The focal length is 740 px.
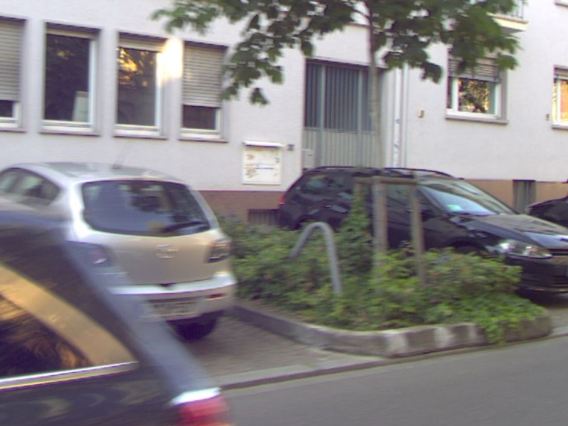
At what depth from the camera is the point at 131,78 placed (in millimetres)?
13676

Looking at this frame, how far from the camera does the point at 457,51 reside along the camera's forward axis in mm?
7960

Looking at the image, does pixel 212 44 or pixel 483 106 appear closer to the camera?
pixel 212 44

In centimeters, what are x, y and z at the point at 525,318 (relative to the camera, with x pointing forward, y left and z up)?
(787, -224, -95)

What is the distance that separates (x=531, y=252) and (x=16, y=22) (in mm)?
7848

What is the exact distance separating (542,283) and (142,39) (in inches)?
284

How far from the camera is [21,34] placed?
35.9 feet

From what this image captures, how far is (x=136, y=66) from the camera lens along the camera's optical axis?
13.5 m

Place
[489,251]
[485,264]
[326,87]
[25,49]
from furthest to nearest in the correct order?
[326,87]
[25,49]
[489,251]
[485,264]

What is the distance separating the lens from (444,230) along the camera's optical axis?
31.8 feet

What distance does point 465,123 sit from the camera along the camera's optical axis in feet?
60.3

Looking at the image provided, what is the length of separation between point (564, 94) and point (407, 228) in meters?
16.5

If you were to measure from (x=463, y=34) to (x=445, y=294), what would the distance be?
2.66m

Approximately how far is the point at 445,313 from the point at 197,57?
7702 millimetres

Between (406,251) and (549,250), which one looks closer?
(406,251)

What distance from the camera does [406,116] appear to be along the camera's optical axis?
1706cm

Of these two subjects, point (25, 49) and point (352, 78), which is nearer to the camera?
point (25, 49)

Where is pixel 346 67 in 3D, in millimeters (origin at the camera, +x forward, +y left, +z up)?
(17481, -1360, 3236)

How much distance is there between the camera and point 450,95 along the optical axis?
18354 mm

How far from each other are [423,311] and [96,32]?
24.0ft

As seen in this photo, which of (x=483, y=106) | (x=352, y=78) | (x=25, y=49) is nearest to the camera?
(x=25, y=49)

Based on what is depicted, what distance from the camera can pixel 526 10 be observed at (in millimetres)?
19826

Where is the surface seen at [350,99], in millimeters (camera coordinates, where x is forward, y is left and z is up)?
(16711, -1388, 2414)
